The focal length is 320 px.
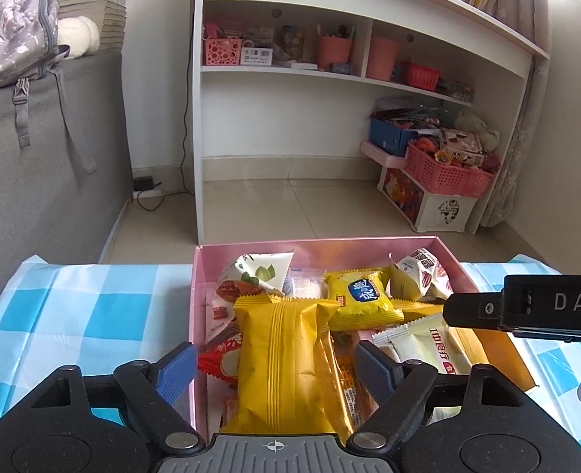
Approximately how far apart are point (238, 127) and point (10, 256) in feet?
2.962

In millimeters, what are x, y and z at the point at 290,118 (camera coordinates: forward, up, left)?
(1117, 431, -3)

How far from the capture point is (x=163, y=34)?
799 mm

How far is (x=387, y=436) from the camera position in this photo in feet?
0.184

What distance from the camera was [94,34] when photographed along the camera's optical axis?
1.671 feet

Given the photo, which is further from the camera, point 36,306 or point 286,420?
point 36,306

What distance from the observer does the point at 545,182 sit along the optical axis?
0.810 metres

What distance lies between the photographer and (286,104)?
3.547ft

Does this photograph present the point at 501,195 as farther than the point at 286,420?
Yes

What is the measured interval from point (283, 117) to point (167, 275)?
3.092 ft

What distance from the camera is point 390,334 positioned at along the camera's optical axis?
214 mm

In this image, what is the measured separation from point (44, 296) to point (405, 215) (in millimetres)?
1095

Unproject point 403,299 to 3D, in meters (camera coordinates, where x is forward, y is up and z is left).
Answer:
(0.256, -0.052, -0.096)

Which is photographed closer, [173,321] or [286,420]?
[286,420]

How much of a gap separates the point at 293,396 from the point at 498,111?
115.0 cm

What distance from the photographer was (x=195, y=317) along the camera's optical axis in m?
0.214

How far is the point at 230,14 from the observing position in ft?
2.647
